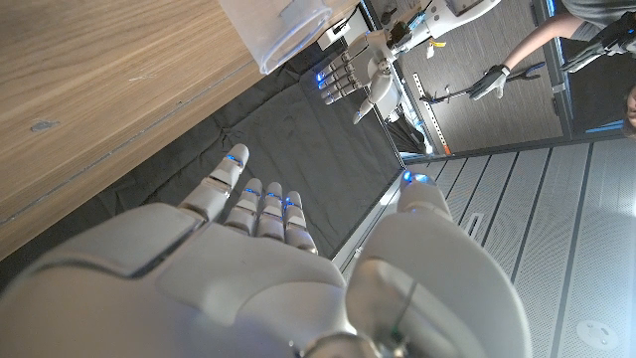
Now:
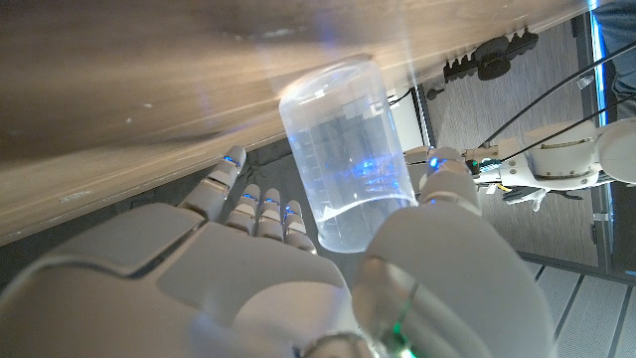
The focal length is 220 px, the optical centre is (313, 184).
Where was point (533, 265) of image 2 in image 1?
[508, 155]
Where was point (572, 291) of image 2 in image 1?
[544, 165]
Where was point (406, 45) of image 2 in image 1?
out of view
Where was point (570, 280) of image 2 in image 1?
[541, 156]
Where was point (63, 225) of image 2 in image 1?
[57, 231]
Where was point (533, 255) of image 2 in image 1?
[508, 145]
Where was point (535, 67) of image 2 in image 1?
out of view
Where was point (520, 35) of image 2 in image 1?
out of view
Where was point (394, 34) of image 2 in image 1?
out of view
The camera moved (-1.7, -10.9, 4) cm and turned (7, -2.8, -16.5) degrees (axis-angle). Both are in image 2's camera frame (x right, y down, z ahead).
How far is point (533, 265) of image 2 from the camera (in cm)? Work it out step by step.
Match in image 1: (508, 155)
Lens distortion: small, but non-square pixels can throw off triangulation
Depth ≈ 177.3 cm
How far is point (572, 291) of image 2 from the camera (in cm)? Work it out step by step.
Match in image 1: (544, 165)
Lens distortion: small, but non-square pixels can throw off triangulation
Depth ≈ 149.0 cm
